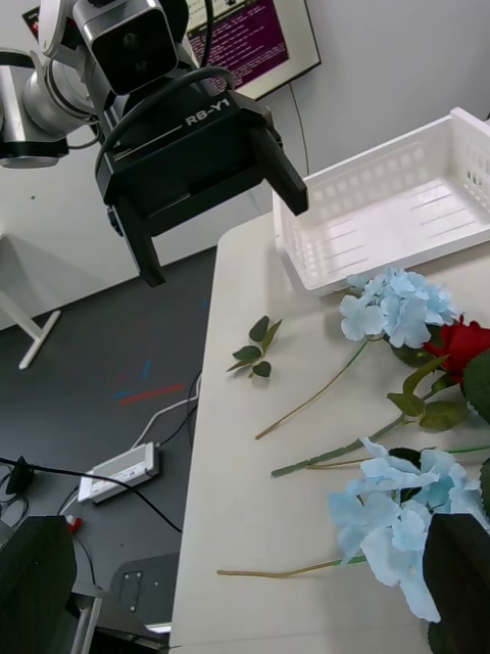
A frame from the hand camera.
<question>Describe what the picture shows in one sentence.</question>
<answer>A robot arm with a black gripper hangs near a white table that holds artificial flowers, a small leafy sprig and a white plastic basket, with the camera's own gripper fingers at the bottom edges.</answer>
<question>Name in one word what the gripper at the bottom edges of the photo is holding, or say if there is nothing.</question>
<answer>Nothing</answer>
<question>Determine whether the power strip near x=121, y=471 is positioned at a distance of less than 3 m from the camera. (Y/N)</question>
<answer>Y</answer>
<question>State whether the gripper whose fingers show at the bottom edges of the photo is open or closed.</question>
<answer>Open, fingers wide apart</answer>
